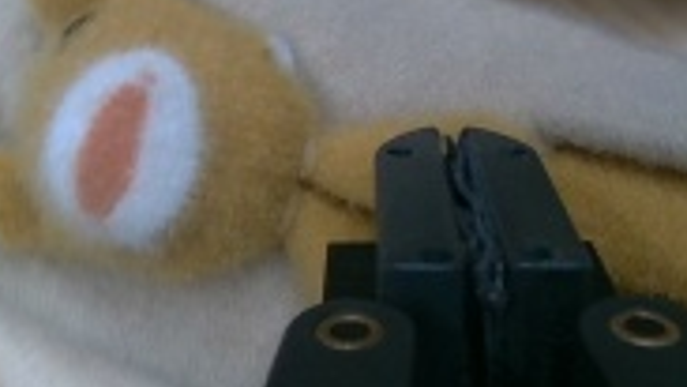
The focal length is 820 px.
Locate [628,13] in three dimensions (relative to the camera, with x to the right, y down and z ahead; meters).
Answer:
(0.047, -0.030, 0.130)

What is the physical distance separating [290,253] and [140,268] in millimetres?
28

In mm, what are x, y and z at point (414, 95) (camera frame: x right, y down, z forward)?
(10, -13, 107)

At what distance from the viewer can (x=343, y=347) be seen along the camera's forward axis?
0.221 ft

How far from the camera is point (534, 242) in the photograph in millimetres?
76

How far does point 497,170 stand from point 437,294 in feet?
0.07

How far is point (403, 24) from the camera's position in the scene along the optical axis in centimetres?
10.9

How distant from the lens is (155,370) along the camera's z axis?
0.12m

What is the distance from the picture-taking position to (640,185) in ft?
0.34

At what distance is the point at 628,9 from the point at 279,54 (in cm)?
6.2

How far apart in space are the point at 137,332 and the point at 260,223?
3.7cm

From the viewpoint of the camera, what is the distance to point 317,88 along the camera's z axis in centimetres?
10.7

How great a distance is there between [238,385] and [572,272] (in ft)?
0.15

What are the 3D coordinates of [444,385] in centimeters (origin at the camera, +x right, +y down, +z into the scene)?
(0.9, 1.7, 7.6)

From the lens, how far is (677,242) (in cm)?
9.9

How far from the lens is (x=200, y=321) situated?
0.351 feet

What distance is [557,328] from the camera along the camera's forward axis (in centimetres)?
7.4
